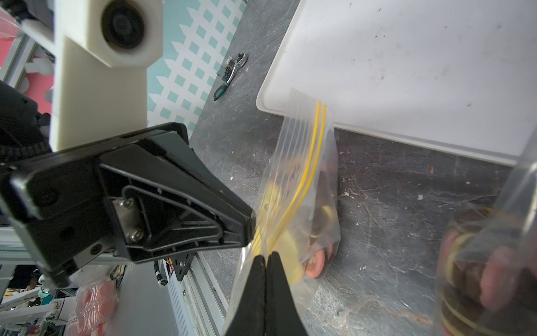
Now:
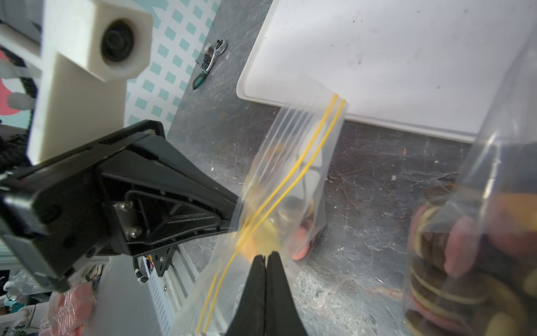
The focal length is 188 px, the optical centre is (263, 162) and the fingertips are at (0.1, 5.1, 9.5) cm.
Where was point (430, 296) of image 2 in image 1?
[463, 329]
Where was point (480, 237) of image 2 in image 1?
[521, 270]
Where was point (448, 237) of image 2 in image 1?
[483, 267]
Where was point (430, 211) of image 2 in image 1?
[463, 238]
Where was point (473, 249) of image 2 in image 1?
[512, 283]
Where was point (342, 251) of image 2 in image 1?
[364, 270]
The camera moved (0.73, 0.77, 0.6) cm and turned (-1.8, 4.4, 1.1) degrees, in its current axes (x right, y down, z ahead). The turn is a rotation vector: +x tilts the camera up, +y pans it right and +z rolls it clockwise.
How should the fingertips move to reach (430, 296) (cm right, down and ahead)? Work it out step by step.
Match in image 1: (463, 329)
Lens distortion: small
With the camera's turn undone = (463, 329) rotated by (1.8, -4.4, -1.1) degrees = (433, 304)
Disparity in y = 304 - 296 = 8 px, too small to triangulate
Depth by eye ~ 10.3 cm
Right of the camera ~ 9.1 cm
Down from the camera ~ 6.9 cm
From the fingertips = (right, down, depth) - fingertips = (9.1, 6.9, 10.3) - (0.1, 5.1, 9.5) = (9.0, 1.8, 0.8) cm
Would closing now pinch that exact spot? no
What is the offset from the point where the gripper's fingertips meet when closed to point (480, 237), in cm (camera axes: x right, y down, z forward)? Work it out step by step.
Match in image 1: (521, 270)
Lens distortion: small, but non-square pixels can throw off triangulation
Depth by eye ~ 9.2 cm
Right of the camera ~ 10.7 cm
Down from the camera ~ 3.4 cm
From the fingertips = (right, down, depth) - fingertips = (10.7, 3.4, 9.2) - (0.1, 5.1, 9.5) = (10.6, -1.7, -0.3) cm
Would closing now pinch that exact spot? no
